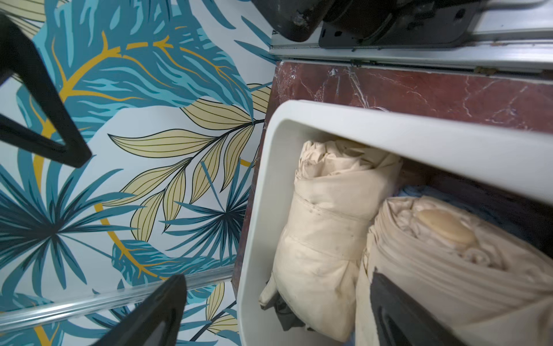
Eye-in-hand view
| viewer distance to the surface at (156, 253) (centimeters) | 60.7 |
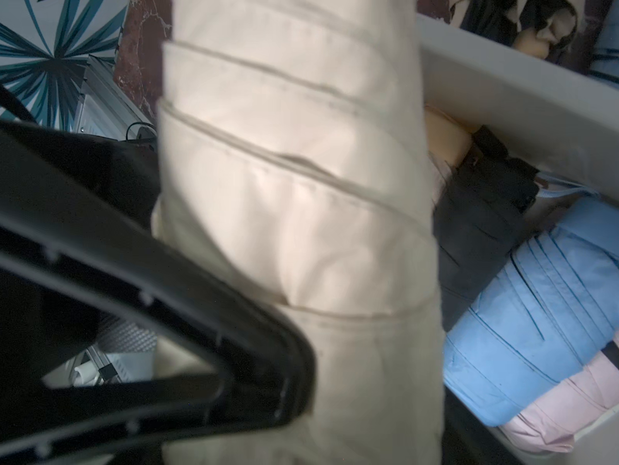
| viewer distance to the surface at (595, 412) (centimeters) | 17.8 |
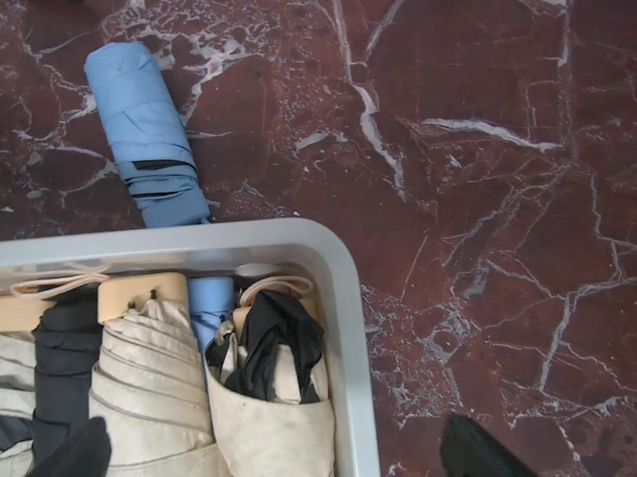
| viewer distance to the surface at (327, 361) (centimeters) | 19.1 |
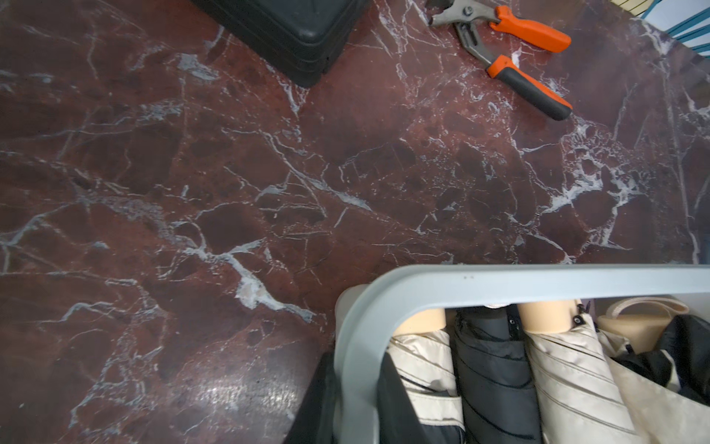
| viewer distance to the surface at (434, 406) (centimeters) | 14.7 |
